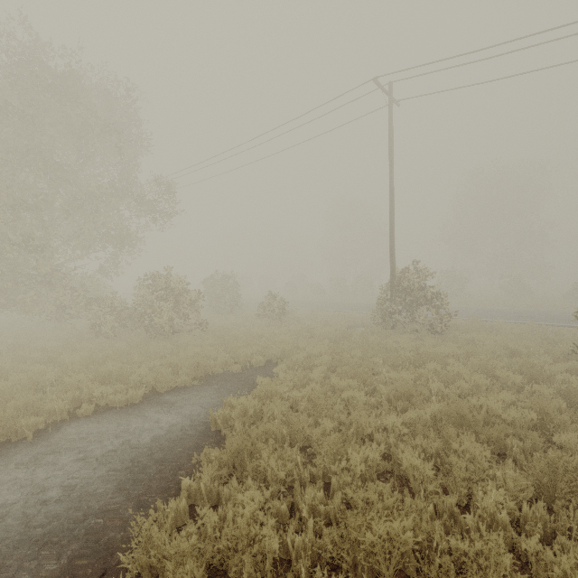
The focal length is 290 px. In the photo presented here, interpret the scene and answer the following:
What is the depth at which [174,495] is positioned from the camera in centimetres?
434

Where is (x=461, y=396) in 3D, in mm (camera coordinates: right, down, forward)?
(4072, 2520, 6805)

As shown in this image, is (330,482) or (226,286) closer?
(330,482)

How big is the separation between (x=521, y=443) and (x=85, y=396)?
30.9 ft

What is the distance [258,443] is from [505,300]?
102 feet

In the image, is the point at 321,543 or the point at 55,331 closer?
the point at 321,543

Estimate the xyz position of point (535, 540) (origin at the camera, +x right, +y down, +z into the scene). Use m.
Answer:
(2.61, 2.67, 3.07)

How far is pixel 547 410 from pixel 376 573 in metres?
5.03

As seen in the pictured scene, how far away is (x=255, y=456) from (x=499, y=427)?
407 centimetres

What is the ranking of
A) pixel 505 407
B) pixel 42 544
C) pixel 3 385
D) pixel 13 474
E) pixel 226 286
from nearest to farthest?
pixel 42 544 → pixel 13 474 → pixel 505 407 → pixel 3 385 → pixel 226 286

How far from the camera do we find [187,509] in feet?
12.6

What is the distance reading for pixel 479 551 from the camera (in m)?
3.16

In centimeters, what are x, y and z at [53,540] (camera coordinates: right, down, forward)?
(-298, 318, 366)

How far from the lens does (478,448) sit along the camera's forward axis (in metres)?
4.45

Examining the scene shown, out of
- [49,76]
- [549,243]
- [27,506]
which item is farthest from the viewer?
[549,243]

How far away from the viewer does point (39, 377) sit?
8.07 metres

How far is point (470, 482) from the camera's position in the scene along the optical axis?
4008 millimetres

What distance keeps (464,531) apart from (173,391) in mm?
7237

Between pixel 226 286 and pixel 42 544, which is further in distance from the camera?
pixel 226 286

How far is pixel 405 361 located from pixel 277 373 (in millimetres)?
4081

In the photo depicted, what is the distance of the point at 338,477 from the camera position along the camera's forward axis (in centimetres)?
412
